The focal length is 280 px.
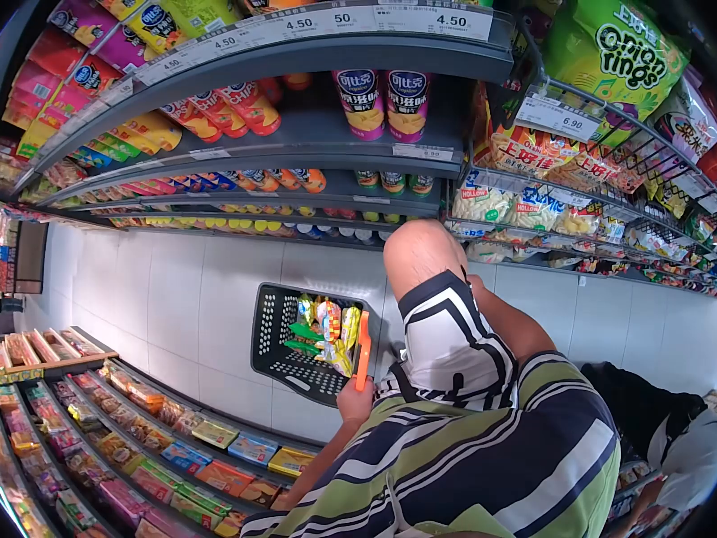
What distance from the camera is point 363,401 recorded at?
23.29 inches

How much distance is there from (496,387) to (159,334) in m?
2.254

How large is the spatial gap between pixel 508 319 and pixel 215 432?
65.87 inches

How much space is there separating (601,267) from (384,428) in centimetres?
152.9

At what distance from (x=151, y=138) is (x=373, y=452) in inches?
29.94

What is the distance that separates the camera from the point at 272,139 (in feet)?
1.646

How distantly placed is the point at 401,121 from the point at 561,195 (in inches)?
13.36

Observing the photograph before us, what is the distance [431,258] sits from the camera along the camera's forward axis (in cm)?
41.3

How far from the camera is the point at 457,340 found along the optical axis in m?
0.418

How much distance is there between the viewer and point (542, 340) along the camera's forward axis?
1.344 ft

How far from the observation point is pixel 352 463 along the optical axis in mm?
302

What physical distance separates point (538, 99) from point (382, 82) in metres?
0.234

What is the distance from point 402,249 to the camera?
42.7cm

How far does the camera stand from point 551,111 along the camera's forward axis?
18.5 centimetres

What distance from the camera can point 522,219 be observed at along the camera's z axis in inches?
26.84

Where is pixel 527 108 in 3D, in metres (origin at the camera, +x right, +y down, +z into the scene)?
(0.162, -0.153, 0.194)

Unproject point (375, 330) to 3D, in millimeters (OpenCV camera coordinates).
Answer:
(93, 338, 1486)

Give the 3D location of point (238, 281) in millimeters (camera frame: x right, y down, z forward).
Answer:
(-752, 77, 1613)
